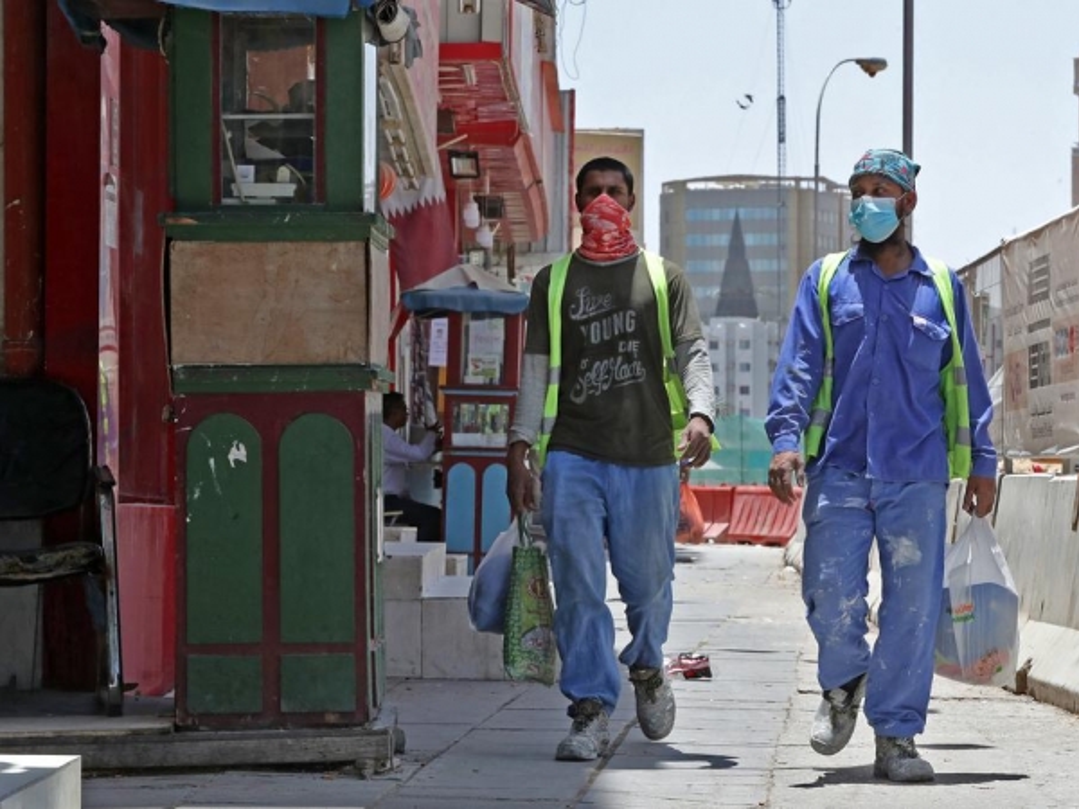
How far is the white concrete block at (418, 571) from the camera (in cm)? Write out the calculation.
Opposite edges: (383, 568), (445, 568)
Physical span ≈ 28.1 cm
Apparent span = 445 - 383 = 62 px
Focal length ≈ 2370 px
Depth = focal length · physical span / apparent span = 2370 · 28.1 / 62 = 1074.1 cm
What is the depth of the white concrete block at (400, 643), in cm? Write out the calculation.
Opposite edges: (403, 600), (402, 678)
Physical span ≈ 35.8 cm
Apparent span = √((403 - 402)² + (678 - 600)²) = 78 px
Depth = focal length · physical span / apparent span = 2370 · 35.8 / 78 = 1087.8 cm
